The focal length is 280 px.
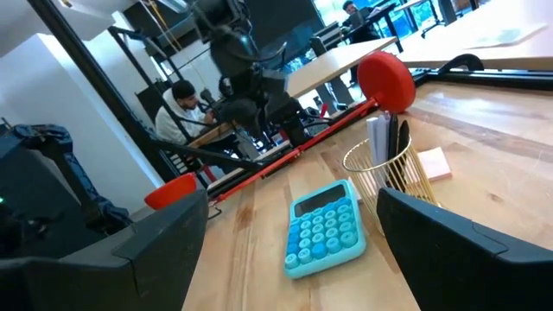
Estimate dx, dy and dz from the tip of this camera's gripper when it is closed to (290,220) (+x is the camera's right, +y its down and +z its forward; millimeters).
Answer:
(13, 86, 340)

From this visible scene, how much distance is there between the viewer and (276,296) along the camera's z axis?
35.6 centimetres

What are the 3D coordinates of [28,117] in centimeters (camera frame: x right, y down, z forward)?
(-313.7, -46.6, 352.9)

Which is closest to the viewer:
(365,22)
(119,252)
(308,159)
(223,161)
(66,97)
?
(119,252)

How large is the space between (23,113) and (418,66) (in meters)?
4.472

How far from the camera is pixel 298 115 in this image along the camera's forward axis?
0.740 m

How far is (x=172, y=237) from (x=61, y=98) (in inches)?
175.66

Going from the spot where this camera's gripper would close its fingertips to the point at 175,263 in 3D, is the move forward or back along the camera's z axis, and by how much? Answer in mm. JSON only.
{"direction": "back", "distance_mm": 31}

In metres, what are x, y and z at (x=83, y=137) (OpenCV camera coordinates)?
(-2.552, -0.225, 3.702)

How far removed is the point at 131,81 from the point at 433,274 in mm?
4623

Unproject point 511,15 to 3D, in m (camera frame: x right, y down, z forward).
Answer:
(0.699, -0.415, 0.830)

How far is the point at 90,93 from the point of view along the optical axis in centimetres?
361.0

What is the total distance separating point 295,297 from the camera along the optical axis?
13.41 inches

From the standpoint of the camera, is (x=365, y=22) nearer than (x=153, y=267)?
No

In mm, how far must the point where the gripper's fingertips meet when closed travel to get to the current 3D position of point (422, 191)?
273

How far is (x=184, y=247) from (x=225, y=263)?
43.6 cm

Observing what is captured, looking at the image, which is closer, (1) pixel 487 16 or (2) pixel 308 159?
(2) pixel 308 159

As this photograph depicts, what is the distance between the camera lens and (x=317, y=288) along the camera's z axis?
0.332 m

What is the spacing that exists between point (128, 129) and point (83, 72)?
0.171 m

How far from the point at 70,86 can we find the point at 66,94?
0.380 ft

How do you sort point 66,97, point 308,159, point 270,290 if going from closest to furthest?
1. point 270,290
2. point 308,159
3. point 66,97

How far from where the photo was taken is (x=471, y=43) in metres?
0.794

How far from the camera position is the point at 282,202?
0.570m

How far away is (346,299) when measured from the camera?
0.301 meters

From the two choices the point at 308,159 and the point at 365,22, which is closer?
the point at 308,159

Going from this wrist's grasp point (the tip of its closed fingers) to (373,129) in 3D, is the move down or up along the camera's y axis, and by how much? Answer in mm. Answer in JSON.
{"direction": "up", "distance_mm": 49}

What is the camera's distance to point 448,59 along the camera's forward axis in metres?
0.787
